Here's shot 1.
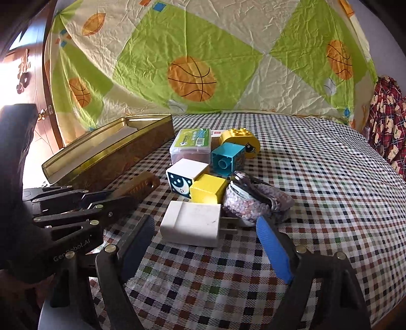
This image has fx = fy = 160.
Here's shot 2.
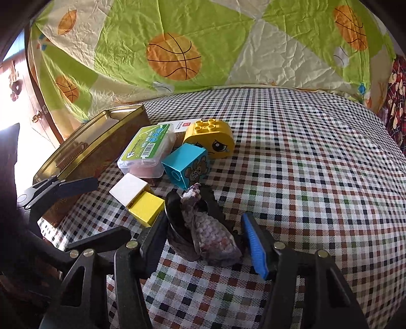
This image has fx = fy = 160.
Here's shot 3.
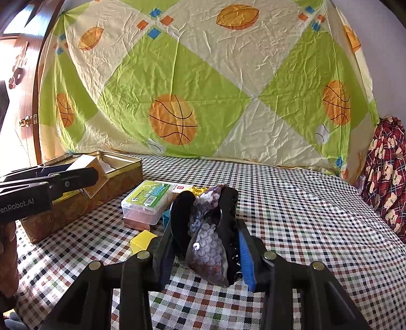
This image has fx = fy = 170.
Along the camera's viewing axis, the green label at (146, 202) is 19.9 cm out.
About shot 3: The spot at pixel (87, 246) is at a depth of 15.5 cm.
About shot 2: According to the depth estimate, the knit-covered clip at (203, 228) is 9.5 cm from the camera.
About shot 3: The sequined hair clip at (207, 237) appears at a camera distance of 9.1 cm.
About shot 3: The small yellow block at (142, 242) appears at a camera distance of 14.9 cm.
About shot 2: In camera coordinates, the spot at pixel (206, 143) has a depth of 17.6 cm.
